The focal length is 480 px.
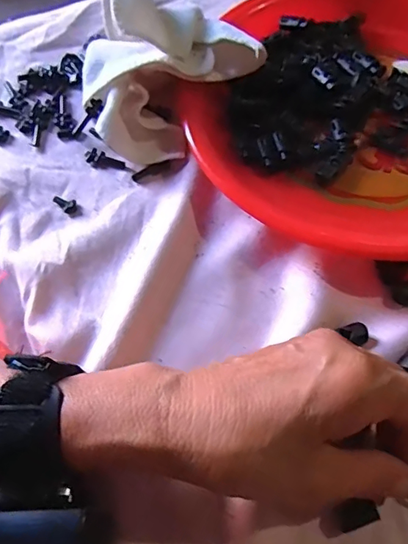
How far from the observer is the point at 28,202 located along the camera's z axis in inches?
12.61

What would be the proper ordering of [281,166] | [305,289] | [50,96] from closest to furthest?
1. [305,289]
2. [281,166]
3. [50,96]

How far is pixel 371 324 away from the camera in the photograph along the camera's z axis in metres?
0.29

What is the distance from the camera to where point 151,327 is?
28.4 centimetres

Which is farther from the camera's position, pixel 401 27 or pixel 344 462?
pixel 401 27

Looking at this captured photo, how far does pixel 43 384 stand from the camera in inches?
7.91

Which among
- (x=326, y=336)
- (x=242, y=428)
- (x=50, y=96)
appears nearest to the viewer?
(x=242, y=428)

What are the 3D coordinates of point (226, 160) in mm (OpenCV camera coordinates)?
(15, -74, 328)

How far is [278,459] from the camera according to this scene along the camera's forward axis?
185 millimetres

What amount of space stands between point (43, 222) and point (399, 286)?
9.14 inches

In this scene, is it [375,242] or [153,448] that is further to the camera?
[375,242]

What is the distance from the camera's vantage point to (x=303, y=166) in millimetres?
330

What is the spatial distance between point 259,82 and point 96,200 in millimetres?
145

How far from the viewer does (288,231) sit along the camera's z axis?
31.3 centimetres

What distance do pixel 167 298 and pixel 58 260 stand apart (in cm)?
7.2

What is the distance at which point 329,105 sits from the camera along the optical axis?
1.121 feet

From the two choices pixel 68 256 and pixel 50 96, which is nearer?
pixel 68 256

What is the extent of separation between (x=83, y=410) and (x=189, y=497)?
87mm

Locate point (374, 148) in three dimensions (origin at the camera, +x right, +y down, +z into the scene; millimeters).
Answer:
(118, -85, 338)

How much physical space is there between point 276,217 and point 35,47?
0.24 metres

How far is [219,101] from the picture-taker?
34.6 cm

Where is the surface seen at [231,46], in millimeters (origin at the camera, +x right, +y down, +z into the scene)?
(19, -155, 342)

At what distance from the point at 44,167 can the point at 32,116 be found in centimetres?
4.4
